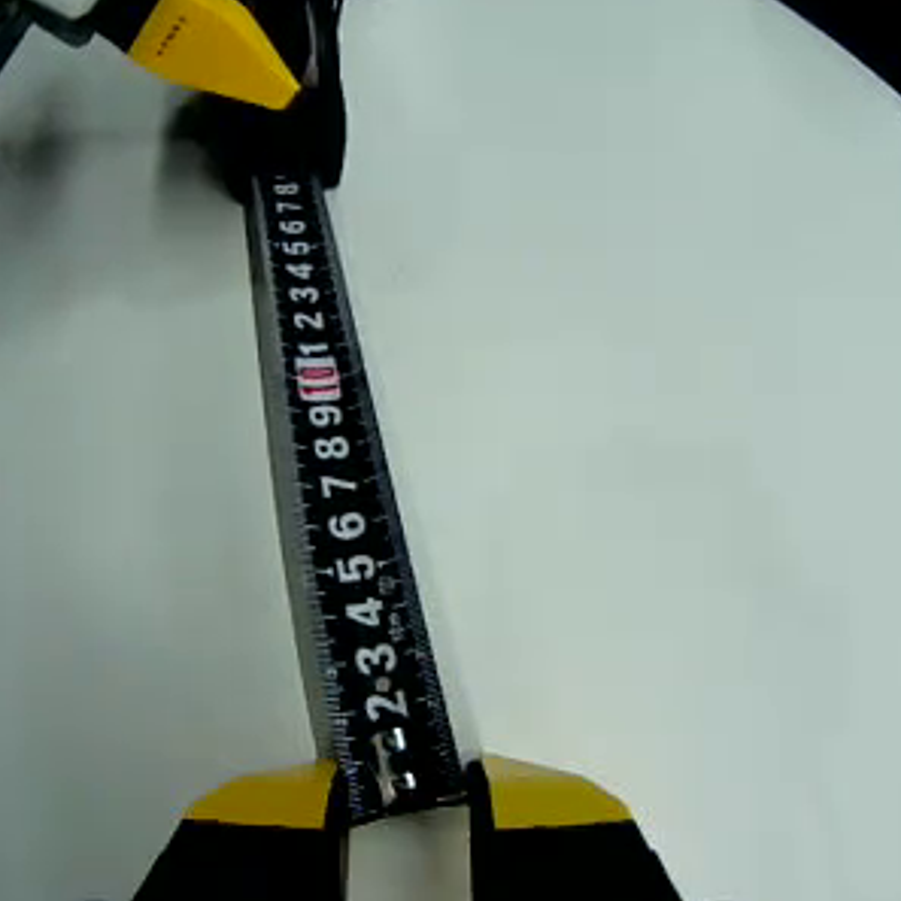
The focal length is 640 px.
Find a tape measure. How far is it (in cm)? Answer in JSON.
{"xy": [374, 687], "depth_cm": 12.1}
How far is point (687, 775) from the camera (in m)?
0.124
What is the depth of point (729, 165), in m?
0.229
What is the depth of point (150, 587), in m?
0.145
